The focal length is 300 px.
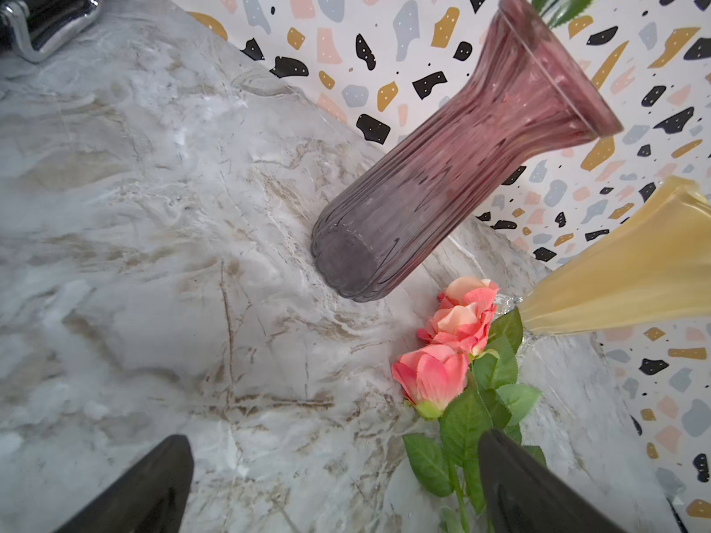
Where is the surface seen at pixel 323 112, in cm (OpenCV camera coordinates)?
(-4.8, -20.5, 43.2)

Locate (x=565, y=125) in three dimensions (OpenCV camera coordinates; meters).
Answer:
(0.109, -0.069, 0.168)

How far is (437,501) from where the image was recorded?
0.25 metres

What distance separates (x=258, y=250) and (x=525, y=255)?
595mm

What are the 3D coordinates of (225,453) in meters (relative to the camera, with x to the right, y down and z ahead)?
(-0.081, 0.108, 0.176)

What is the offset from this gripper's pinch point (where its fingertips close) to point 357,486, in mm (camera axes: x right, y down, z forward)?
(8, 99, 124)

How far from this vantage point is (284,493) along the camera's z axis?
7.30 inches

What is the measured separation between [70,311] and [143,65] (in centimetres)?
23.3

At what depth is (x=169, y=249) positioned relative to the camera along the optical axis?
21.1 centimetres

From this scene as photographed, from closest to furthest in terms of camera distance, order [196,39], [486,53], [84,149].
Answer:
[486,53]
[84,149]
[196,39]

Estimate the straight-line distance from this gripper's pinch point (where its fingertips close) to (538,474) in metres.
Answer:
0.06

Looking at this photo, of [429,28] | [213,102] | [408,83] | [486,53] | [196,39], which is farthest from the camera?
[408,83]

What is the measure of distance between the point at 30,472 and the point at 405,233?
0.830 ft

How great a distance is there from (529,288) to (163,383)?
600 mm

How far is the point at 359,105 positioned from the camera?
18.11 inches

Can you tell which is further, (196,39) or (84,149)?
(196,39)

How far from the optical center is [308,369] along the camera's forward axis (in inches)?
9.28

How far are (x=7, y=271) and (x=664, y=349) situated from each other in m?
0.96

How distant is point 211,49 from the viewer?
0.34 m

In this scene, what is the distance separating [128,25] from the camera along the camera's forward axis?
28.3cm

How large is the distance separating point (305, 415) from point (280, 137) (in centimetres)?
28.0

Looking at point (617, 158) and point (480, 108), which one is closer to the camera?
point (480, 108)

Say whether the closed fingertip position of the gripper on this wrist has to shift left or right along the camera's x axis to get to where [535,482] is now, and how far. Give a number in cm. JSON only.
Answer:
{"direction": "right", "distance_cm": 4.9}

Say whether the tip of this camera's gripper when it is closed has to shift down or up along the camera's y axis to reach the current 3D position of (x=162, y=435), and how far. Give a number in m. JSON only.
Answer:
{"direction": "down", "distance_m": 0.037}

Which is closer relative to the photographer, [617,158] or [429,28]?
[429,28]

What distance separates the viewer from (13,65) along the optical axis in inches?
7.94

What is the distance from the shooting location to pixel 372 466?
0.23 metres
